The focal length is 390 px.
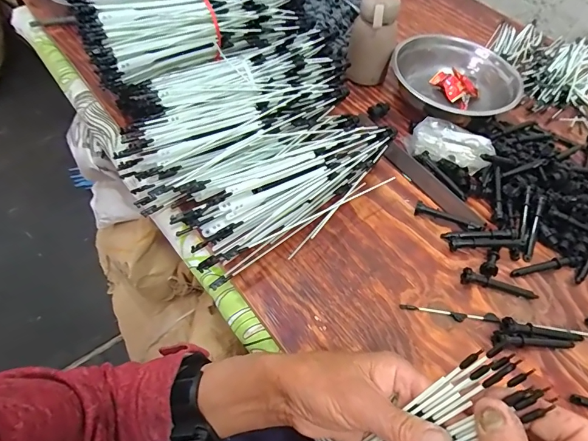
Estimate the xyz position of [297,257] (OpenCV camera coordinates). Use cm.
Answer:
(0.5, 4.9, 51.7)

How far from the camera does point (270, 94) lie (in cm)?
57.2

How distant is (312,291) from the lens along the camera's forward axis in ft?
1.613

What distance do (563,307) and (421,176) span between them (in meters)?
0.255

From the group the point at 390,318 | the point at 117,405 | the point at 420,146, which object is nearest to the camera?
the point at 117,405

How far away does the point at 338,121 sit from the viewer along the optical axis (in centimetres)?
61.7

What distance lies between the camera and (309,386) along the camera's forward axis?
0.878 feet

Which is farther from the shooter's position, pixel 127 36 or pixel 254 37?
pixel 254 37

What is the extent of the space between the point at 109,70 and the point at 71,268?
106.6 cm

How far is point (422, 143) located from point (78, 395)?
55.7 cm

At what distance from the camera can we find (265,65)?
0.603 meters

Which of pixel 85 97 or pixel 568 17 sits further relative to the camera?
pixel 568 17

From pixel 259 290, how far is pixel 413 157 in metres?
0.334

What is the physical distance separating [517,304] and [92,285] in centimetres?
128.5

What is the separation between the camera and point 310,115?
57.5 cm

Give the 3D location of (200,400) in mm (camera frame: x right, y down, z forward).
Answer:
(-78, 149, 326)

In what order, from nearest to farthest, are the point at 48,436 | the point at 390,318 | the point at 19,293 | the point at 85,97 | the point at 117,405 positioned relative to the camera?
the point at 48,436 < the point at 117,405 < the point at 390,318 < the point at 85,97 < the point at 19,293

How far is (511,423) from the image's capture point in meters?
0.211

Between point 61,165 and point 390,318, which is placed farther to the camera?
point 61,165

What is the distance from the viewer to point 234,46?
1.967 ft

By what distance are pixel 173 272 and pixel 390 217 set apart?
1.668 ft

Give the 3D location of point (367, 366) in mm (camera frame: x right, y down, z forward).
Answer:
(51, 101, 273)

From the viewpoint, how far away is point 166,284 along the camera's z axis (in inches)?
34.45
